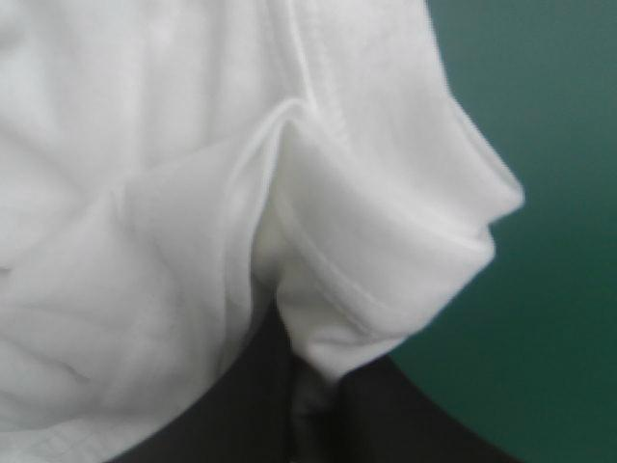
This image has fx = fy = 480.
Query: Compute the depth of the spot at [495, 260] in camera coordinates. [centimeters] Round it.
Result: 14 cm
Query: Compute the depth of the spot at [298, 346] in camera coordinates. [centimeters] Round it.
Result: 10 cm
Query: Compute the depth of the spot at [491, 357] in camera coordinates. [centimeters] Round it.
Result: 16 cm
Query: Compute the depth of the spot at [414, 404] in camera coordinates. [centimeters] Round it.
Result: 8 cm
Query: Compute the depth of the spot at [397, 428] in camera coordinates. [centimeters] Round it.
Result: 7 cm
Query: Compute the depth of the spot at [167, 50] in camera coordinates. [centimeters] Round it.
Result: 11 cm
